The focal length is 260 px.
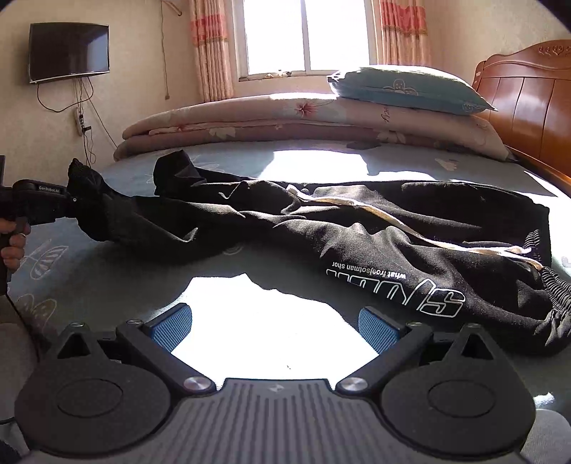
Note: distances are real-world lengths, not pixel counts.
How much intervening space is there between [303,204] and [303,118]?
0.774m

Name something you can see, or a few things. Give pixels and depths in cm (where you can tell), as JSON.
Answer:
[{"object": "folded pink floral quilt", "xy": [285, 117], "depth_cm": 102.1}, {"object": "wall television", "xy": [67, 51]}, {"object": "blue pillow", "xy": [410, 89], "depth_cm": 81.3}, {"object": "wooden headboard", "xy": [528, 107]}, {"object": "blue flowered bedsheet", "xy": [232, 257], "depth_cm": 33.6}]

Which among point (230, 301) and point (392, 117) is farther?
point (392, 117)

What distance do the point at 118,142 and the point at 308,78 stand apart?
1838mm

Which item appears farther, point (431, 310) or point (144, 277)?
point (144, 277)

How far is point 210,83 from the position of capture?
230.4 cm

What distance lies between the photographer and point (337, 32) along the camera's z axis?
196.8 cm

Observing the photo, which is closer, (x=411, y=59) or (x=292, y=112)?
(x=292, y=112)

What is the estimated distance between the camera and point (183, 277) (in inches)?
12.19

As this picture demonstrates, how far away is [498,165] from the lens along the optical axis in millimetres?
720

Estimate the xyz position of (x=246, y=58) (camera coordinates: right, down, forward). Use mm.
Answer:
(-308, -1970, 2296)

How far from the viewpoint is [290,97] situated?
1.001 metres

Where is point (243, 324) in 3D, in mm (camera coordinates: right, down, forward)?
(-31, 74, 243)

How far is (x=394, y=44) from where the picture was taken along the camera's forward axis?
169.9 cm

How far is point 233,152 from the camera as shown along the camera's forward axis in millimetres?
898

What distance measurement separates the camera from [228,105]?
1.076 metres

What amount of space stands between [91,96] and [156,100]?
2.735ft

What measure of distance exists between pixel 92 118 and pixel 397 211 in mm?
2069
